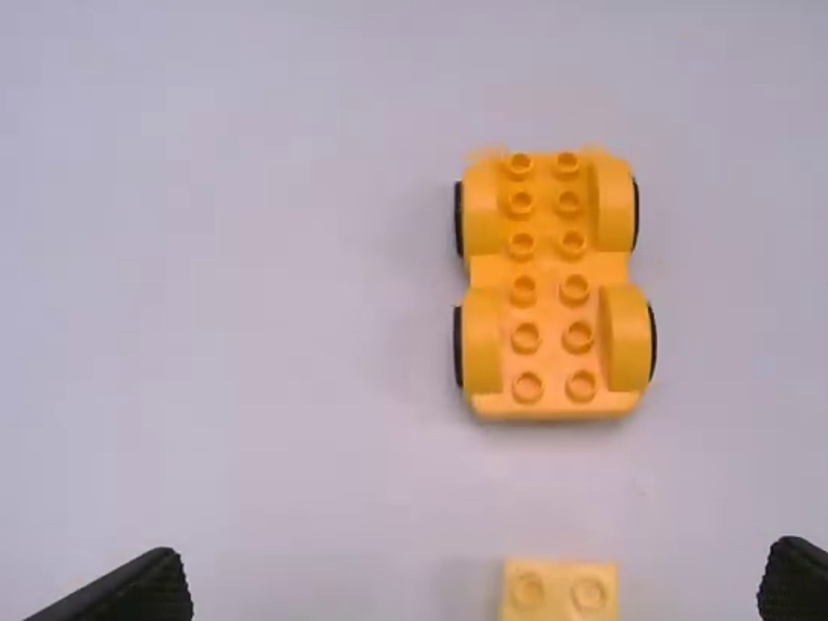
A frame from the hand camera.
**Question:** can u tell if the yellow block at [558, 611] is left or right of gripper
**Answer:** right

**Question:** Given the gripper's current pointing direction, how far ahead of the fingertips is the yellow block at [558, 611]? Roughly is fine.
**Answer:** about 0.04 metres

**Question:** How far up or down in the gripper frame must the TCP shift to be aligned with the yellow block at [558, 611]? Roughly is fine.
**Answer:** down: 0.06 metres

